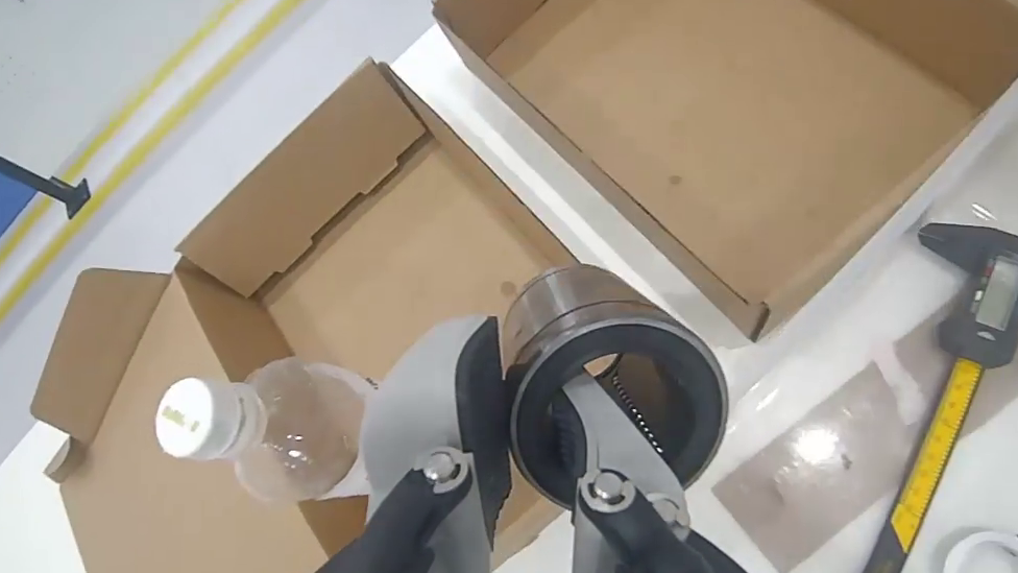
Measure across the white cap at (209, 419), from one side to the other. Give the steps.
True size ≈ 2.9 cm
Edges: (205, 459), (213, 381)
Apparent size = √((213 − 205)² + (459 − 381)²) = 78 px
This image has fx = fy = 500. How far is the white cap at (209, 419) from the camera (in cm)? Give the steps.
Distance from the camera = focal length × true size / apparent size = 500 × 2.9 / 78 = 18.6 cm
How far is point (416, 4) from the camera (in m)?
1.592
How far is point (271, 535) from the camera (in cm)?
30.2
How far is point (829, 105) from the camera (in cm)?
31.4
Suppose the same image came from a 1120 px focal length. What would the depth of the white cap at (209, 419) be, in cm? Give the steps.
Distance from the camera = focal length × true size / apparent size = 1120 × 2.9 / 78 = 41.6 cm
